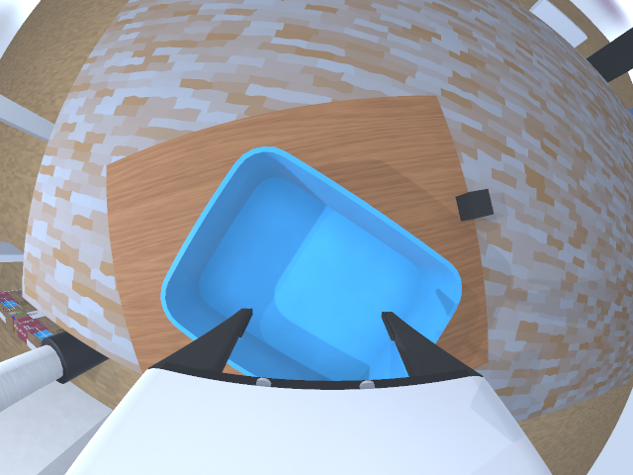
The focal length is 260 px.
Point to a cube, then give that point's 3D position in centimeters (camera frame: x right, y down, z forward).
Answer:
[474, 205], at (19.8, -4.0, 28.5)

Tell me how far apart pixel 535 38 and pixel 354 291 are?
783 mm

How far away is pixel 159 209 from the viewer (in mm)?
299

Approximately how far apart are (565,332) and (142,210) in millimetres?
761

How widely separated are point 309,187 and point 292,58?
213mm

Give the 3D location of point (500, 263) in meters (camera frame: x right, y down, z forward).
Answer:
(0.274, 0.039, 0.320)

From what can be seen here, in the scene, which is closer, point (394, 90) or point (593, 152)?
point (394, 90)

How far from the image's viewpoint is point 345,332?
30.1 cm

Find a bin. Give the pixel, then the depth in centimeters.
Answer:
(306, 275), 30.2 centimeters

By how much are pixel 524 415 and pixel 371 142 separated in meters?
0.585

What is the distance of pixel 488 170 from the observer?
0.325m

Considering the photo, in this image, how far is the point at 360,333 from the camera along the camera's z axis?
0.302 meters

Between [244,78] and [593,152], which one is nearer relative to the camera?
[244,78]

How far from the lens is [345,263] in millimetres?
305

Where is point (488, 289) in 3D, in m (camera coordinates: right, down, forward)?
(0.249, 0.075, 0.317)

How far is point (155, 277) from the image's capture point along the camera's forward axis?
0.295 meters

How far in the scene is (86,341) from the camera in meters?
0.283

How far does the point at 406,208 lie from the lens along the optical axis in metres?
0.315
